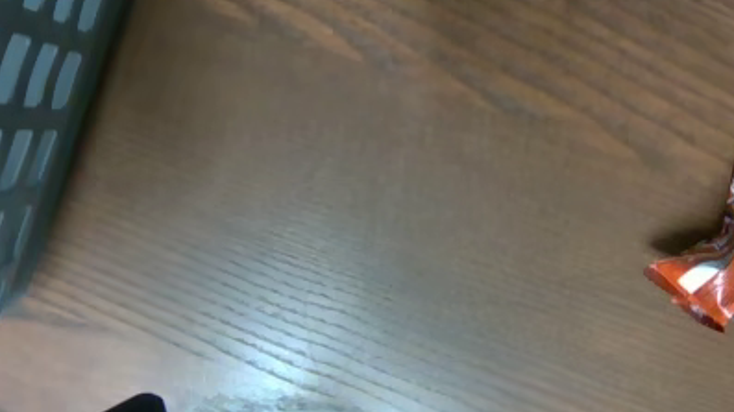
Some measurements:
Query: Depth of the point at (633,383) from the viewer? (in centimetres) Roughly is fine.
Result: 33
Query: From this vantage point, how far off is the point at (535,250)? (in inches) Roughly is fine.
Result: 13
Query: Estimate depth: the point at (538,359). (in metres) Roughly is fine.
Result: 0.34
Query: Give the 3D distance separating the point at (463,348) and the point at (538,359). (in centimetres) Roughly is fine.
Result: 4
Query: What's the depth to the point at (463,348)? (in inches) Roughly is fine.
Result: 13
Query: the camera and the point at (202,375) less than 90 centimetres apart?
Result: yes
